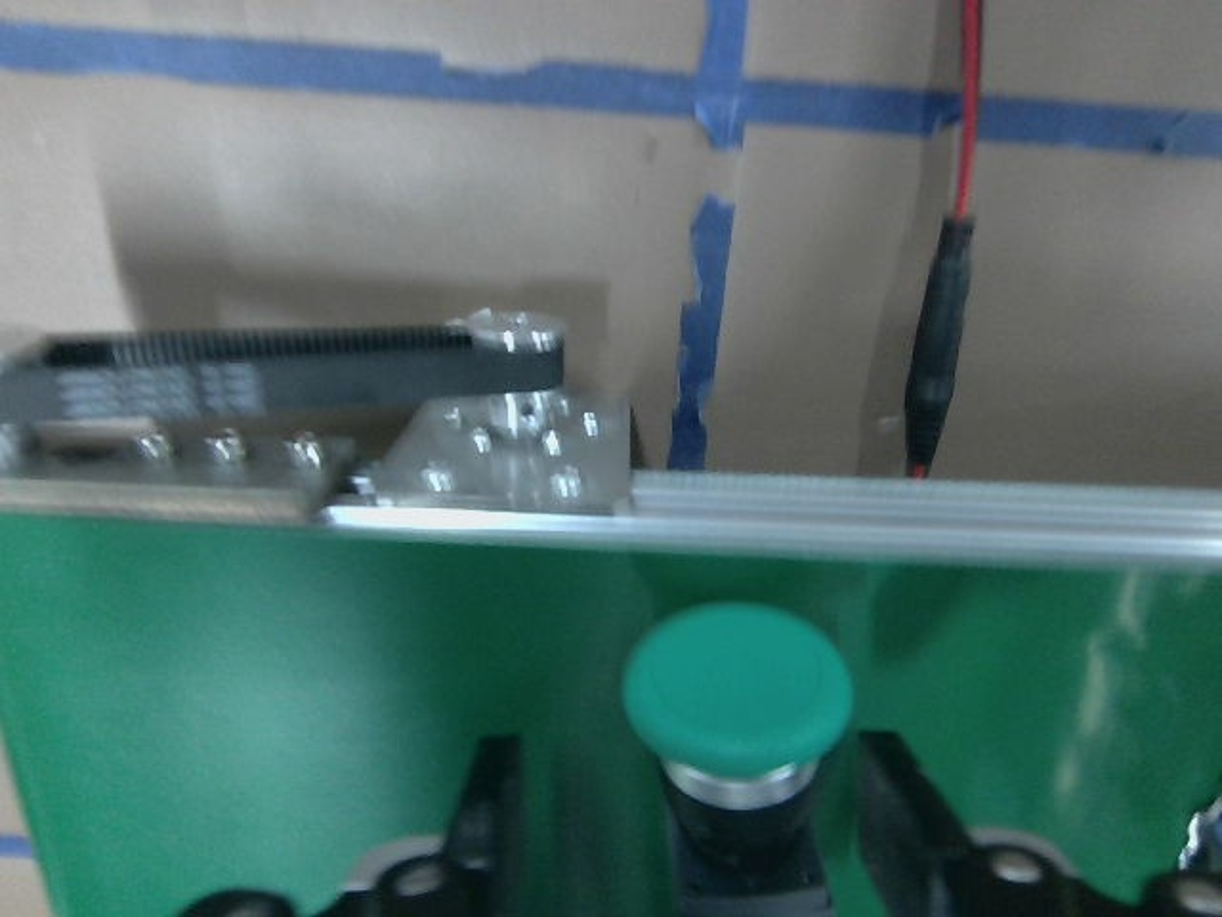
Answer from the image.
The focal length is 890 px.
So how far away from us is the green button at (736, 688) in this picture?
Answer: The depth is 16 cm.
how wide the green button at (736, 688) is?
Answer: It's about 4 cm across.
